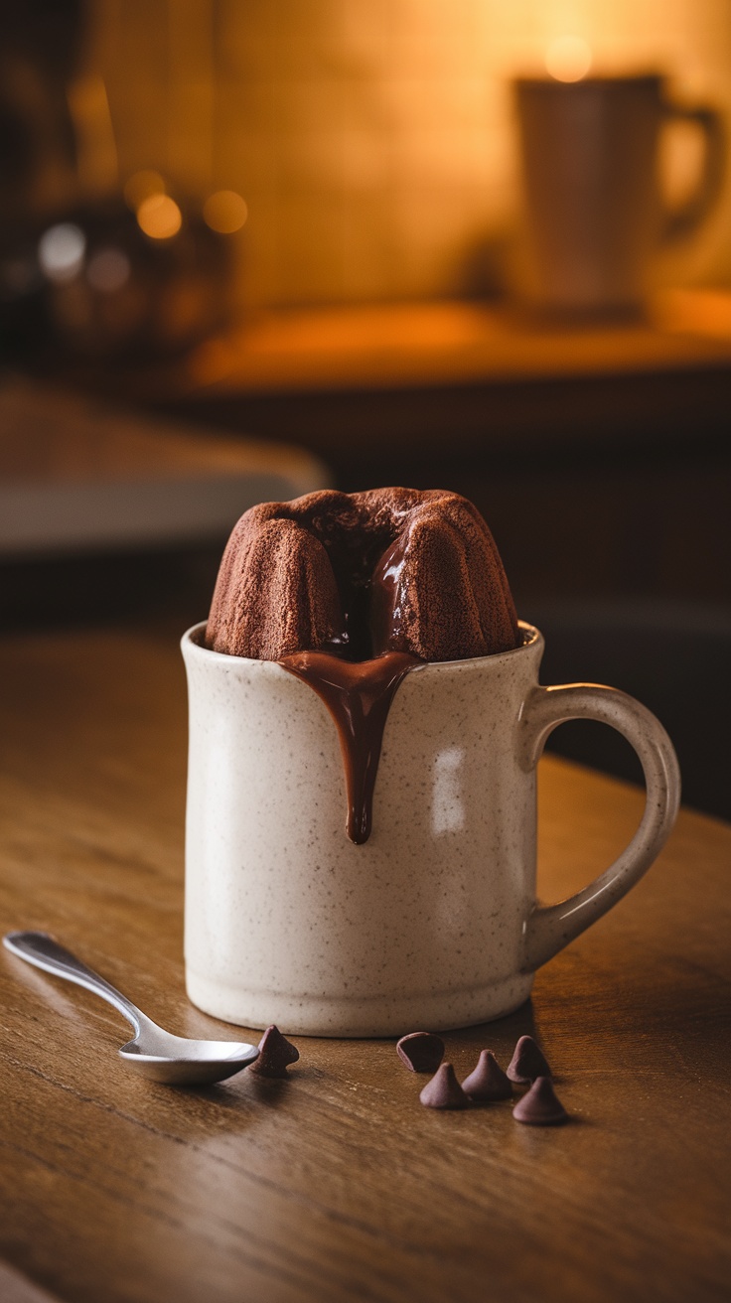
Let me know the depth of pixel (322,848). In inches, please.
Pixel (322,848) sits about 23.4 in away.
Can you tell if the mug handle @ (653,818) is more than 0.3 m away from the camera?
Yes
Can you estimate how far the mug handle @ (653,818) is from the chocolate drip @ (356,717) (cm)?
Roughly 8.2 cm in a straight line.
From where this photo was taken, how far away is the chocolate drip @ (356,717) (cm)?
Estimated at 58.4 cm.
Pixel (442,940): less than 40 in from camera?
Yes
